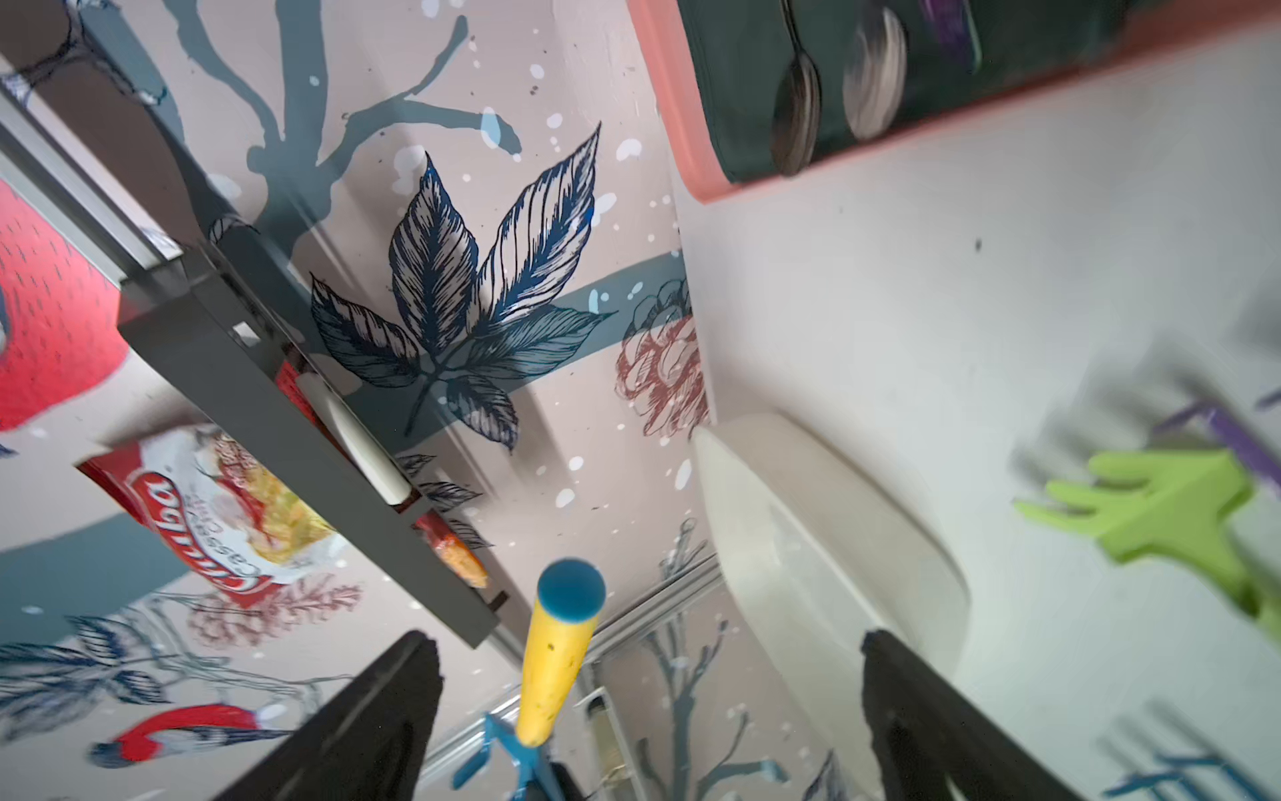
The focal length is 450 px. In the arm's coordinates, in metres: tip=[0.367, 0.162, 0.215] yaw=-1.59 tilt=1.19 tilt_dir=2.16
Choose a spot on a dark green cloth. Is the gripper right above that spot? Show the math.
Dark green cloth: at (1038, 37)
Where the gripper would land: (1241, 309)
Error right in the image ≈ -0.085 m
Error up in the image ≈ 0.045 m
Image right, in the arm's axes = (cos(yaw), sin(yaw)) = (cos(-1.59), sin(-1.59)) = (-0.019, -1.000)
Image up, in the arm's axes = (-sin(yaw), cos(yaw)) = (1.000, -0.019)
Move = error right × image right + error up × image up = -0.085 × (-0.019, -1.000) + 0.045 × (1.000, -0.019) = (0.047, 0.084) m
Target = tip + move = (0.367, 0.162) + (0.047, 0.084) = (0.414, 0.246) m
Length of the move = √(0.047² + 0.084²) = 0.096 m
Lined up (within 0.02 m)? 0.096 ≥ 0.02, so no
